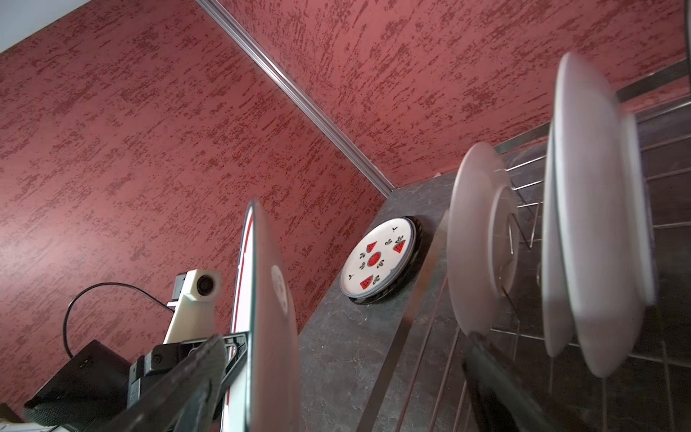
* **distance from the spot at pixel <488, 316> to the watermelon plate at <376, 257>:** 0.344 m.
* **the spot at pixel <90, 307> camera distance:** 0.563 m.
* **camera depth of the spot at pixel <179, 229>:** 0.644 m.
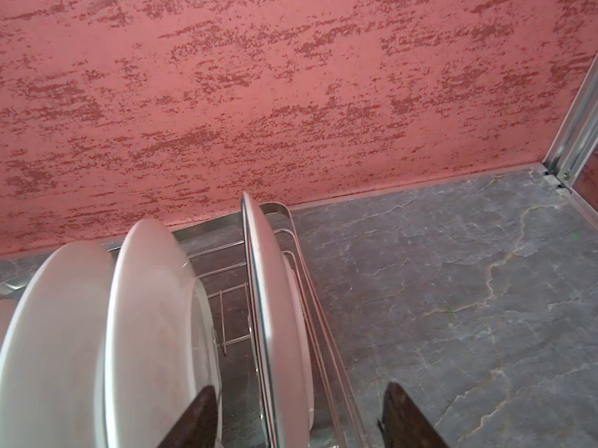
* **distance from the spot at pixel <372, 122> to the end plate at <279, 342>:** 0.348 m.
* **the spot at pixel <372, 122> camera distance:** 0.408 m.
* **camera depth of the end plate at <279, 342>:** 0.123 m.
